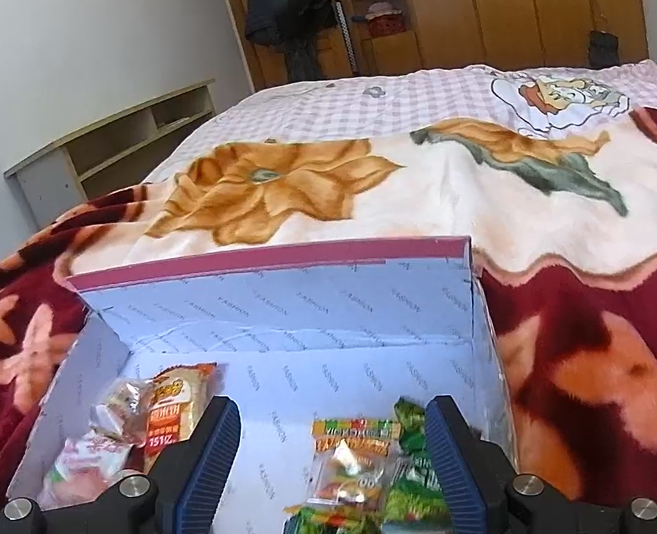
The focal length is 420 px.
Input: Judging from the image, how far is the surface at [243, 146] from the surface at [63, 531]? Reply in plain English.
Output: The real-world distance between the surface at [243, 146] and the surface at [63, 531] is approximately 72.7 centimeters.
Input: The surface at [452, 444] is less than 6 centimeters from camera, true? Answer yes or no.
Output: No
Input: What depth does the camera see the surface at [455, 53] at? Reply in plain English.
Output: Relative to the camera, the surface at [455, 53] sits at a depth of 235.1 centimeters.
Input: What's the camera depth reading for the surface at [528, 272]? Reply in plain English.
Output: In camera coordinates, the surface at [528, 272] has a depth of 29.5 centimeters.
